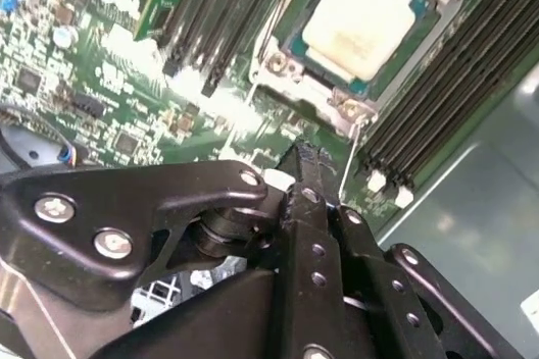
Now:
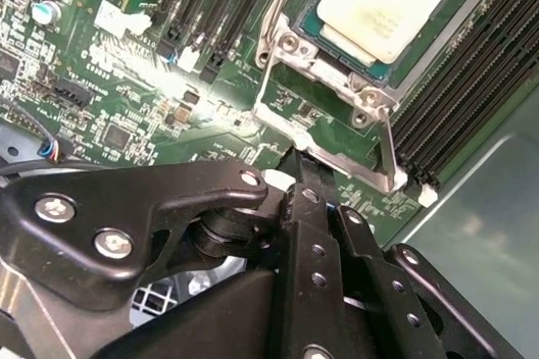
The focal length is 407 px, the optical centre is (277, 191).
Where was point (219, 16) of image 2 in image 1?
[217, 39]
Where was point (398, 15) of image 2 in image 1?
[374, 39]
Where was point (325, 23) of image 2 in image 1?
[309, 46]
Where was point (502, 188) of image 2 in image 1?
[468, 191]
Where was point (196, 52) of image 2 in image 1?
[196, 71]
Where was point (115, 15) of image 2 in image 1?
[125, 36]
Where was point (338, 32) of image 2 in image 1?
[321, 53]
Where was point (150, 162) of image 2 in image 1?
[155, 165]
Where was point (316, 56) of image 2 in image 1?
[303, 74]
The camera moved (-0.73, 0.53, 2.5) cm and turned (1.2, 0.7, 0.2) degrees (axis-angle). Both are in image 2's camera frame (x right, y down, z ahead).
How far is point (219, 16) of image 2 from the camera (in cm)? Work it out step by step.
In image 1: (217, 39)
Lens distortion: small
Corrected for the turn = (217, 39) rotated by (-1.2, -0.7, -0.2) degrees = (212, 49)
Disparity in y = 49 - 16 = 33 px
Pixels from centre = 49 - 191 = -142 px
Depth = (focal length * move down - pixels from centre * move ahead) / disparity = (407 * 0.53 - (-142) * 2.5) / 33 = (215.71 - (-355)) / 33 = 570.71 / 33 = 17.3 cm
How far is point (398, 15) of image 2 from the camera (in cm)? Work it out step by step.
In image 1: (374, 39)
Lens distortion: small
Corrected for the turn = (374, 39) rotated by (-1.2, -0.7, -0.2) degrees = (368, 49)
Disparity in y = 49 - 15 = 34 px
Pixels from centre = 49 - 191 = -142 px
Depth = (focal length * move down - pixels from centre * move ahead) / disparity = (407 * 0.53 - (-142) * 2.5) / 34 = (215.71 - (-355)) / 34 = 570.71 / 34 = 16.8 cm
